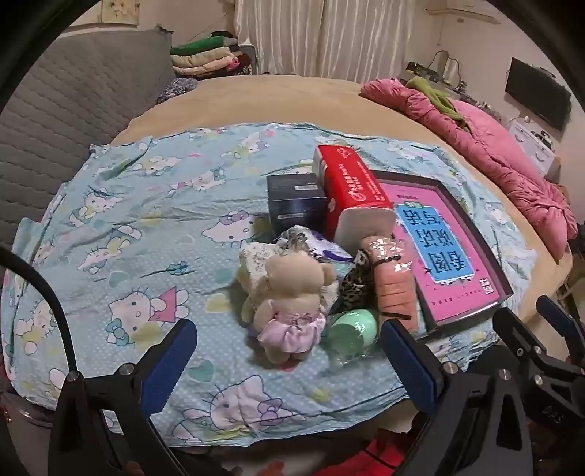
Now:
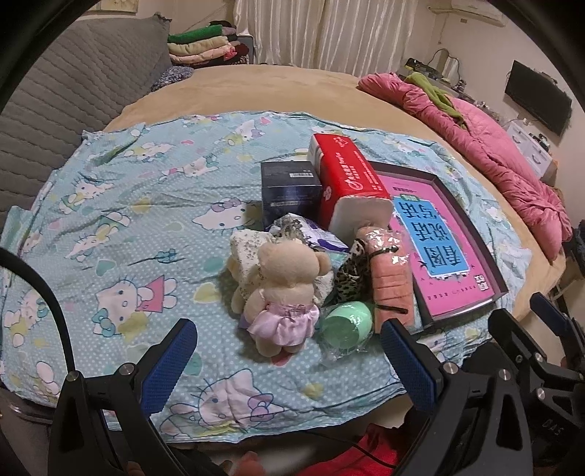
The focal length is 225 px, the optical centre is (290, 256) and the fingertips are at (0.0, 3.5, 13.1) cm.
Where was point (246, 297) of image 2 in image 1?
[256, 307]
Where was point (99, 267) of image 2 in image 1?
[112, 279]
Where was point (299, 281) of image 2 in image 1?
[305, 291]
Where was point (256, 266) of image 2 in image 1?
[265, 278]
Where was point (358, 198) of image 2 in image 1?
[361, 209]
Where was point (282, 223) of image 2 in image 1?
[289, 236]
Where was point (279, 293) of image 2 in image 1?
[287, 303]
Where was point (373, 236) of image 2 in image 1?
[376, 246]
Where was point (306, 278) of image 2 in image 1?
[312, 288]
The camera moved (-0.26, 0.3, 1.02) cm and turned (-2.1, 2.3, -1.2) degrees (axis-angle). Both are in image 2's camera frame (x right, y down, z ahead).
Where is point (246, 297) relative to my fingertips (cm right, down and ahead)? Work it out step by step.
In image 1: (256, 307)
Lens distortion: small
Without the rotation = (256, 307) rotated by (2.1, -2.3, 1.2) degrees = (246, 298)
Disparity in y = 298 - 297 = 1 px, too small to triangulate
Estimated depth: about 20.2 cm
Right of the camera = (x - centre x) * depth / focal length = (246 - 290) * 20.2 / 225 = -4.0 cm
Down from the camera = (y - centre y) * depth / focal length = (297 - 256) * 20.2 / 225 = 3.7 cm
Offset = (right, down, depth) - fingertips = (-4.0, 3.7, 20.2) - (0.0, 3.5, 13.1) = (-4.0, 0.2, 7.1) cm
Between the fingers? no
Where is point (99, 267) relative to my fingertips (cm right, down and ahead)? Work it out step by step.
In image 1: (112, 279)
Lens distortion: too large to triangulate
Estimated depth: about 21.8 cm
Right of the camera: about -25.4 cm
Down from the camera: about 1.5 cm
Offset = (right, down, depth) - fingertips = (-25.4, 1.5, 21.8) - (0.0, 3.5, 13.1) = (-25.4, -2.0, 8.7) cm
Between the fingers? no
